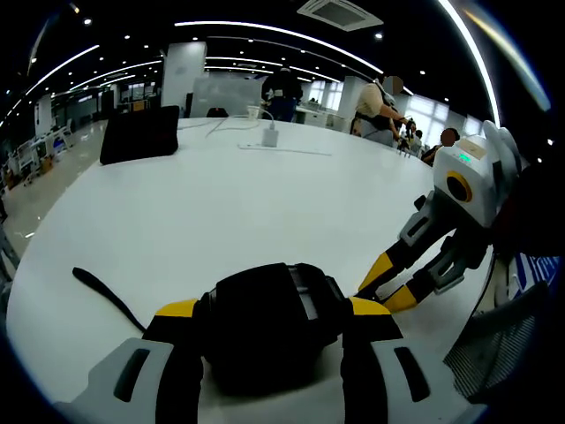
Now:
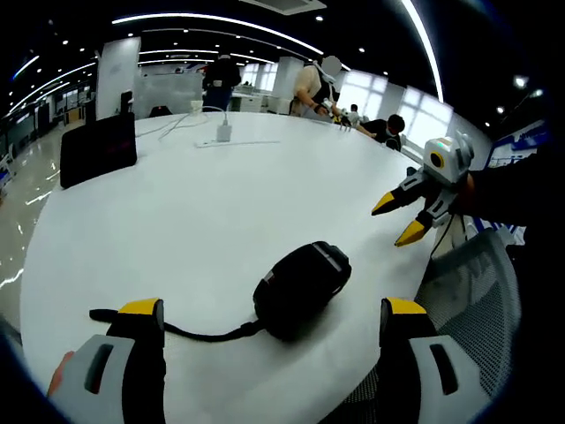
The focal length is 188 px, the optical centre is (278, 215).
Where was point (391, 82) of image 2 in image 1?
[452, 110]
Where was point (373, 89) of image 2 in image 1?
[435, 117]
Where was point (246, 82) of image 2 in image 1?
[312, 99]
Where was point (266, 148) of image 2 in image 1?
[312, 159]
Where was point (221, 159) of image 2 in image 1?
[259, 162]
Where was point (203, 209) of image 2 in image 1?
[218, 206]
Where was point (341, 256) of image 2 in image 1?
[331, 296]
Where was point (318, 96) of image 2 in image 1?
[381, 116]
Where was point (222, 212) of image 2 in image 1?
[236, 212]
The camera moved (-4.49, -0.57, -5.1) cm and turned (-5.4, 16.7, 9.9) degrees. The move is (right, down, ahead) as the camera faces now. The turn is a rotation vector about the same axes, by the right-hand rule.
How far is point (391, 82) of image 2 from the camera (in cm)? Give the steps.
Same point in image 1: (452, 110)
Lens distortion: too large to triangulate
Estimated depth ~ 355.3 cm
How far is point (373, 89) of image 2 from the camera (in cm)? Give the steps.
Same point in image 1: (435, 117)
Lens distortion: too large to triangulate
Estimated depth ~ 409.4 cm
